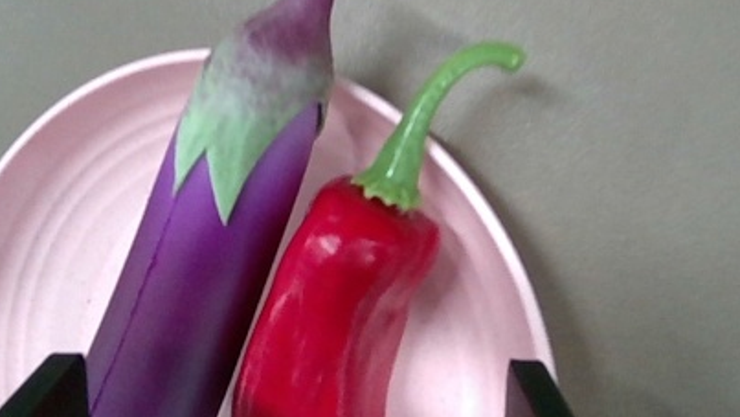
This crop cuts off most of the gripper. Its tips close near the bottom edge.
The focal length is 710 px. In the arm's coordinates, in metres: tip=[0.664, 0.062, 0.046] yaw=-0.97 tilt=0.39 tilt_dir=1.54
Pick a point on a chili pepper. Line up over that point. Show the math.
Chili pepper: at (327, 353)
Spot straight below the gripper: (303, 396)
Offset right in the picture ~ 0.006 m
Offset up in the picture ~ 0.009 m
Picture right, in the arm's axes = (cos(yaw), sin(yaw)) = (cos(-0.97), sin(-0.97)) = (0.565, -0.825)
Picture up, in the arm's axes = (-sin(yaw), cos(yaw)) = (0.825, 0.565)
Move = offset right * picture right + offset up * picture up = 0.006 * (0.565, -0.825) + 0.009 * (0.825, 0.565) = (0.011, 0.000) m
New position = tip + move = (0.664, 0.062) + (0.011, 0.000) = (0.675, 0.062) m
Length of the move = sqrt(0.011**2 + 0.000**2) = 0.011 m
Lined up already (within 0.02 m)? 0.011 < 0.02, so yes
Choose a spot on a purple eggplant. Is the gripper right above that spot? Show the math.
Purple eggplant: at (210, 270)
Spot straight below the gripper: (303, 396)
Offset right in the picture ~ -0.020 m
Offset up in the picture ~ 0.029 m
Picture right, in the arm's axes = (cos(yaw), sin(yaw)) = (cos(-0.97), sin(-0.97)) = (0.565, -0.825)
Picture up, in the arm's axes = (-sin(yaw), cos(yaw)) = (0.825, 0.565)
Move = offset right * picture right + offset up * picture up = -0.020 * (0.565, -0.825) + 0.029 * (0.825, 0.565) = (0.013, 0.033) m
New position = tip + move = (0.664, 0.062) + (0.013, 0.033) = (0.677, 0.095) m
Length of the move = sqrt(0.013**2 + 0.033**2) = 0.035 m
Lined up (within 0.02 m)? 0.035 >= 0.02, so no
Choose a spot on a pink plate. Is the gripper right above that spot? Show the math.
Pink plate: at (44, 234)
Spot straight below the gripper: (303, 396)
Offset right in the picture ~ -0.105 m
Offset up in the picture ~ 0.039 m
Picture right, in the arm's axes = (cos(yaw), sin(yaw)) = (cos(-0.97), sin(-0.97)) = (0.565, -0.825)
Picture up, in the arm's axes = (-sin(yaw), cos(yaw)) = (0.825, 0.565)
Move = offset right * picture right + offset up * picture up = -0.105 * (0.565, -0.825) + 0.039 * (0.825, 0.565) = (-0.027, 0.109) m
New position = tip + move = (0.664, 0.062) + (-0.027, 0.109) = (0.637, 0.171) m
Length of the move = sqrt((-0.027)**2 + 0.109**2) = 0.112 m
Lined up (within 0.02 m)? 0.112 >= 0.02, so no
